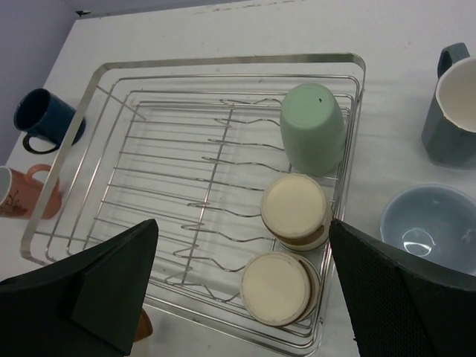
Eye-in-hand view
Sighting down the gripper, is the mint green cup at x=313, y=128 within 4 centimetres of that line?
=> No
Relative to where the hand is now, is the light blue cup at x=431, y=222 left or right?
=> Right
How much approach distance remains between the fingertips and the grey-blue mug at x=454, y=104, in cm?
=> 14.2 centimetres
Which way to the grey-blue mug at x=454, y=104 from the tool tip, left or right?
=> Right
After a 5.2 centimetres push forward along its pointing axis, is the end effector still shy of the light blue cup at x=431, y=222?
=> Yes
